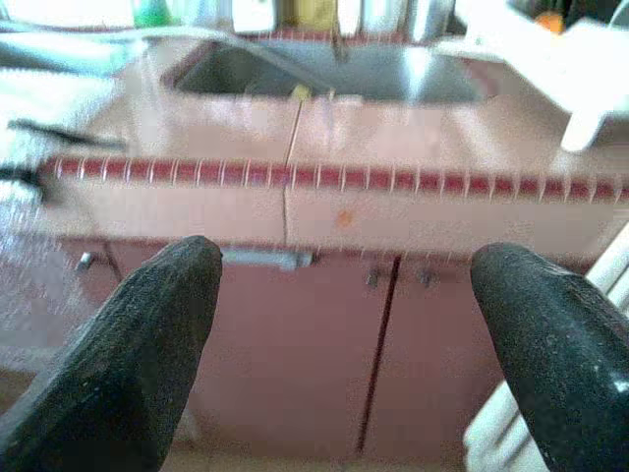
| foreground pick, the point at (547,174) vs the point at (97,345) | The point at (97,345). |
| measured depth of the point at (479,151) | 15 inches. |
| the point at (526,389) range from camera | 3 inches. |
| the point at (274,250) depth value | 18 inches. |
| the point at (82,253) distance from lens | 17 inches. |
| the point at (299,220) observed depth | 16 inches. |
